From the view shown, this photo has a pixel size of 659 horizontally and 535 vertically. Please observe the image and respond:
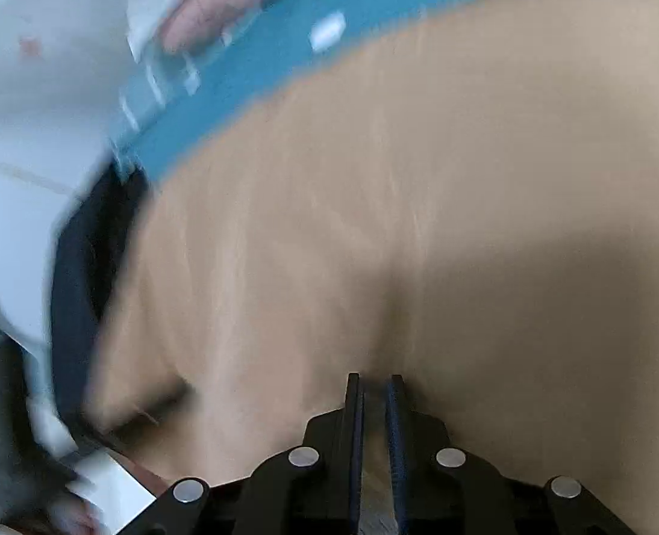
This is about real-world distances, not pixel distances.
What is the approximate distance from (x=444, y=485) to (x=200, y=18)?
0.627 meters

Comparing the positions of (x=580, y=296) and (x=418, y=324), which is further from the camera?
(x=418, y=324)

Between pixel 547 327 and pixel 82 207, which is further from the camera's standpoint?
pixel 82 207

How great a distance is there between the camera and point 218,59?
486 mm

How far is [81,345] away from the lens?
1.088ft

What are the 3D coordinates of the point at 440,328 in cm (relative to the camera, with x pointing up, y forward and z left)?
(-2.3, 13.4, -4.2)

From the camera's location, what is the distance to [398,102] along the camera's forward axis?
0.582ft

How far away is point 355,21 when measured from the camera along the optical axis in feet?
0.900

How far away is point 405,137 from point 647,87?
0.396 ft

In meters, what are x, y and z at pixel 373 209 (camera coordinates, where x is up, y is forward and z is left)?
(0.027, 0.167, -0.020)

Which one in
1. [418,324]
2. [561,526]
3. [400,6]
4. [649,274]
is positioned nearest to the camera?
[561,526]

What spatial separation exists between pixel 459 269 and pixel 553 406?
0.205 ft

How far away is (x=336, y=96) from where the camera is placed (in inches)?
8.09

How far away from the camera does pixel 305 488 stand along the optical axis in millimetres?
68

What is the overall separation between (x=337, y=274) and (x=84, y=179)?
30.73 inches

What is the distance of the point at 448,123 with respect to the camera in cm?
15.7

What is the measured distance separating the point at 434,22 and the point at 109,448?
1.112ft

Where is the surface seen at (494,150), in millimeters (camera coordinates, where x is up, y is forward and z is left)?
(51, 140, -68)

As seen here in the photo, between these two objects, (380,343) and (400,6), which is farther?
(400,6)

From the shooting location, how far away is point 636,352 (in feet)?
0.291

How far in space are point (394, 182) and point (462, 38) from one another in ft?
0.317

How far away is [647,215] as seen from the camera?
0.096 metres

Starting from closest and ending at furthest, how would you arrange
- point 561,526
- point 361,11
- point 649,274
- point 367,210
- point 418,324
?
point 561,526
point 649,274
point 418,324
point 367,210
point 361,11
